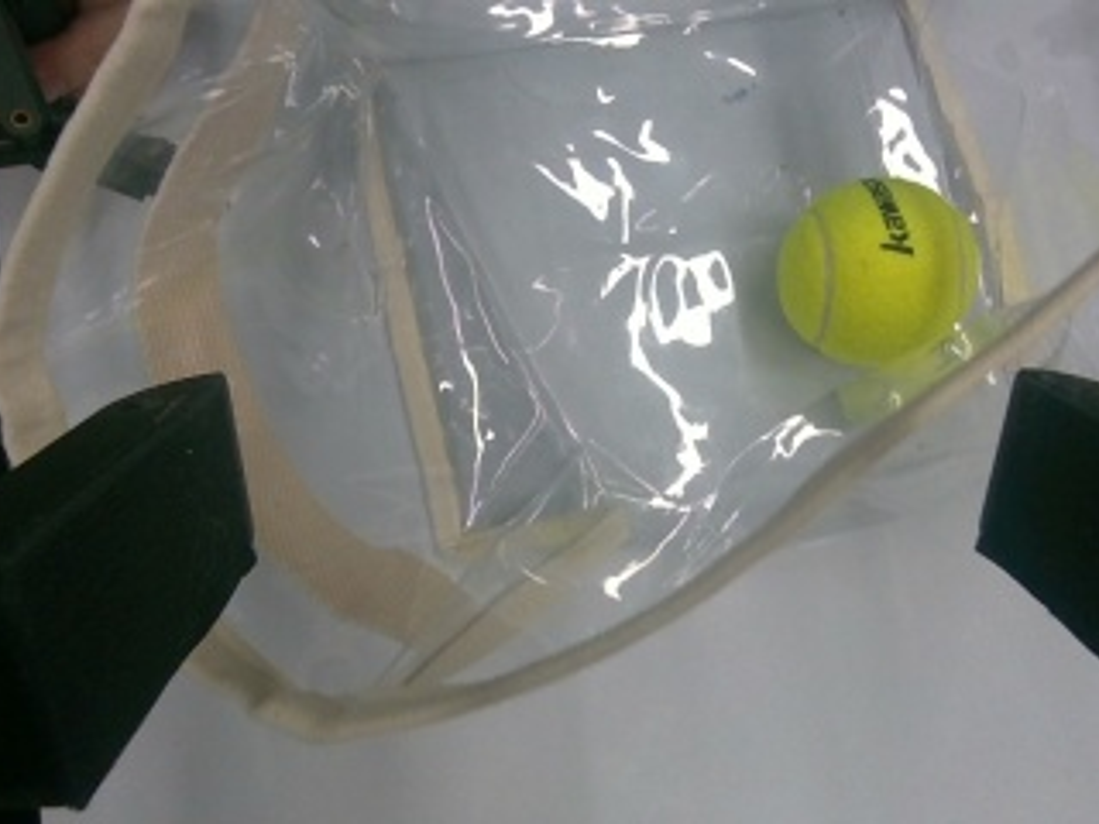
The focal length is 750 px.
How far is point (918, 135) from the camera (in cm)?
30.8
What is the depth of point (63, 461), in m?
0.067
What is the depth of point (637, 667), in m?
0.277
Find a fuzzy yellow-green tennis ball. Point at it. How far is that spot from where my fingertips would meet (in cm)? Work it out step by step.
Where the fingertips would meet: at (621, 455), depth ≈ 11.2 cm
Fuzzy yellow-green tennis ball: at (880, 248), depth ≈ 24.4 cm
Forward = object depth - fingertip depth = 24.4 - 11.2 = 13.2 cm
Right of the fingertips ≈ 9.6 cm
Down from the fingertips ≈ -6.0 cm
Distance = √(forward² + right² + down²) = √(13.2² + 9.6² + (-6.0)²) = 17.4 cm
